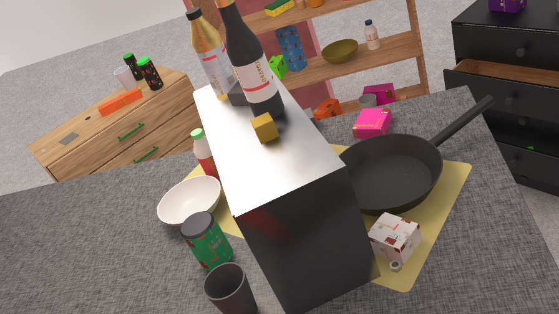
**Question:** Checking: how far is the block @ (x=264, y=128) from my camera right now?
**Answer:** 0.783 m

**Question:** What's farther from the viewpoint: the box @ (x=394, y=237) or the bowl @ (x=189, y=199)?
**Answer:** the bowl

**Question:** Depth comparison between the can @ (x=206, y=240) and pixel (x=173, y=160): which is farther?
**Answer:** pixel (x=173, y=160)

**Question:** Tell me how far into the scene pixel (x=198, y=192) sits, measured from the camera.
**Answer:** 1.185 m

